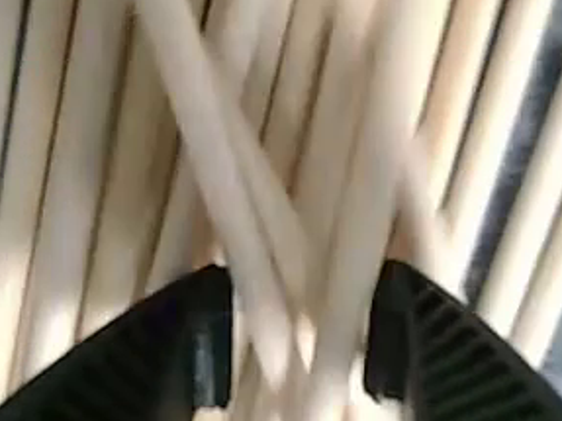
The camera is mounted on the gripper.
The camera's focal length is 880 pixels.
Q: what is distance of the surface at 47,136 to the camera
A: 12 cm
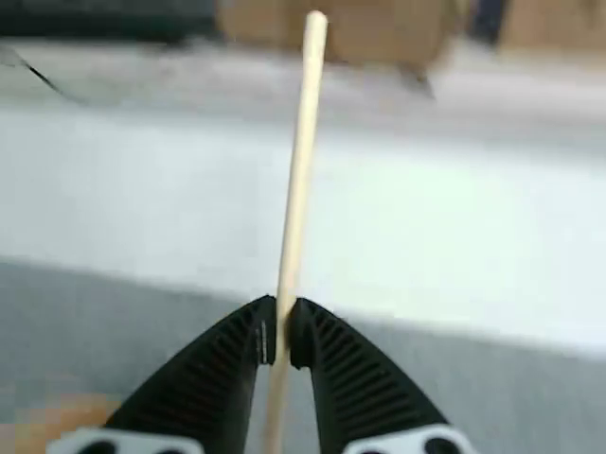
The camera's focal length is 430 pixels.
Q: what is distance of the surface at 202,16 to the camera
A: 34 cm
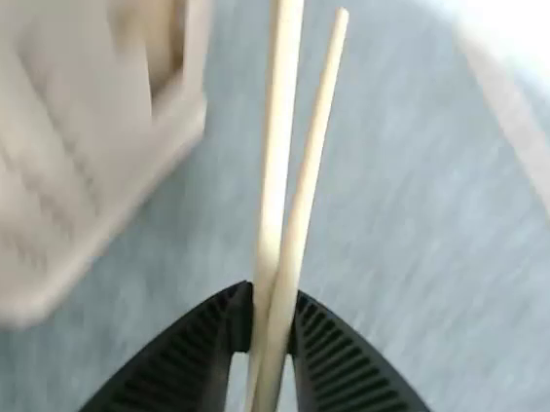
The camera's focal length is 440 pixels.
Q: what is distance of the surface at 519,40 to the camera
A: 31 cm
